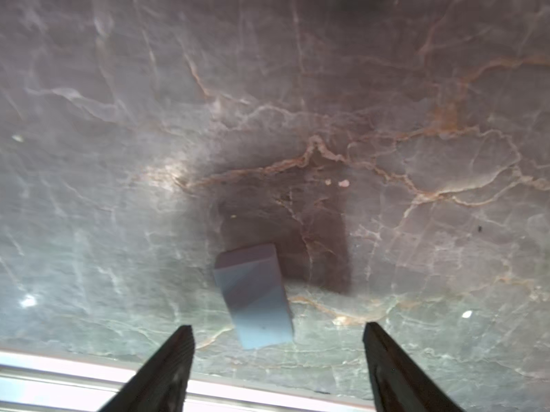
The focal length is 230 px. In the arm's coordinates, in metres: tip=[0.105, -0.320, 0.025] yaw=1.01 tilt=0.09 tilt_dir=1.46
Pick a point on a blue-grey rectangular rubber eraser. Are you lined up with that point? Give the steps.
Blue-grey rectangular rubber eraser: at (247, 271)
Where the gripper would land: (277, 321)
Error right in the image ≈ -0.011 m
Error up in the image ≈ 0.026 m
Image right, in the arm's axes = (cos(yaw), sin(yaw)) = (cos(1.01), sin(1.01)) = (0.532, 0.847)
Image up, in the arm's axes = (-sin(yaw), cos(yaw)) = (-0.847, 0.532)
Move = error right * image right + error up * image up = -0.011 * (0.532, 0.847) + 0.026 * (-0.847, 0.532) = (-0.028, 0.005) m
Target = tip + move = (0.105, -0.320) + (-0.028, 0.005) = (0.077, -0.315) m
Length of the move = sqrt((-0.028)^2 + 0.005^2) = 0.028 m
Lined up (within 0.02 m)? 0.028 >= 0.02, so no
